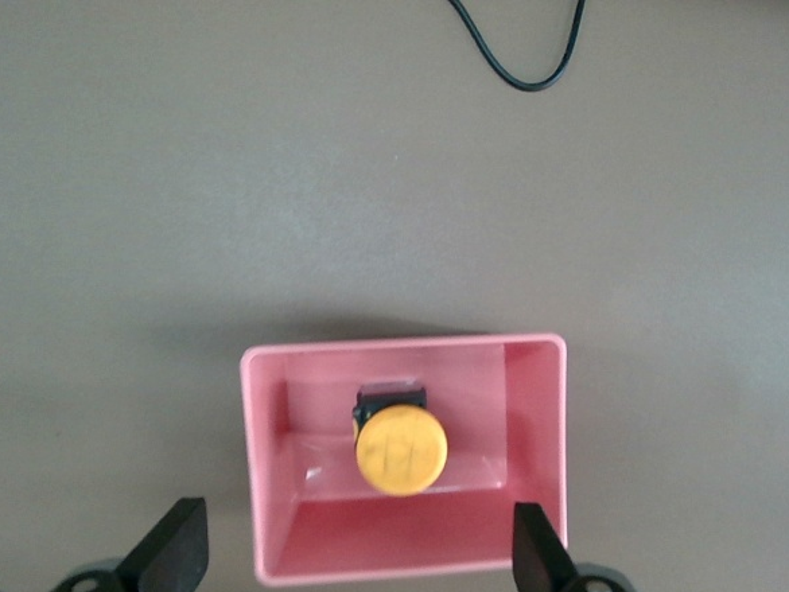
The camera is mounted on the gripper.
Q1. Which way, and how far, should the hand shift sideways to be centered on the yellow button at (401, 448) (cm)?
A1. I need to move sideways to line up with the yellow button at (401, 448), and the move is 1.2 centimeters right.

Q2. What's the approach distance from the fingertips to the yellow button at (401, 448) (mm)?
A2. The yellow button at (401, 448) lies ahead of the gripper tips, along the gripper axis, by 58 millimeters.

